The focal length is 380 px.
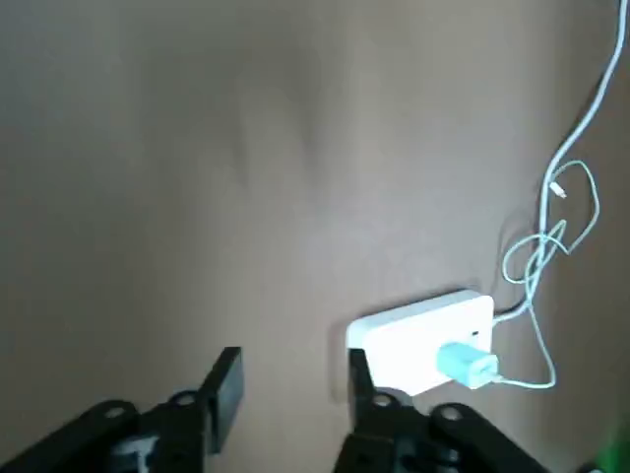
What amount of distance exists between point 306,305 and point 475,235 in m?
0.229

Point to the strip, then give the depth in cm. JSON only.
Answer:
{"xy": [419, 333], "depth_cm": 37.6}

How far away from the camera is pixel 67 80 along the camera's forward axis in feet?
0.746

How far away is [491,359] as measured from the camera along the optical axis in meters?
0.375

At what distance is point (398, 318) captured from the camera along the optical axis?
1.198ft

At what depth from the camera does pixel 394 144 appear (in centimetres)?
36.1

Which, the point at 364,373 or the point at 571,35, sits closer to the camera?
the point at 364,373

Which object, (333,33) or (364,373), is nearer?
(364,373)

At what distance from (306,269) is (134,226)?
14.2cm

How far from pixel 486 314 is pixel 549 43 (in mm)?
336

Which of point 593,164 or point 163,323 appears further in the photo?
point 593,164

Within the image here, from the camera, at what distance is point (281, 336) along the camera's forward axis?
330 mm

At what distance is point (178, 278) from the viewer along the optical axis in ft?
0.914

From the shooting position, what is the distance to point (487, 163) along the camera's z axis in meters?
0.434

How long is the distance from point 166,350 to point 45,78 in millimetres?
192

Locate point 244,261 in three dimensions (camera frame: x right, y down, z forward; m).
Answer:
(-0.057, 0.016, 0.303)

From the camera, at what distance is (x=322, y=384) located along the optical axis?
0.361 meters

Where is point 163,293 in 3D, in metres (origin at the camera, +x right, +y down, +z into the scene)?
(-0.110, 0.037, 0.275)
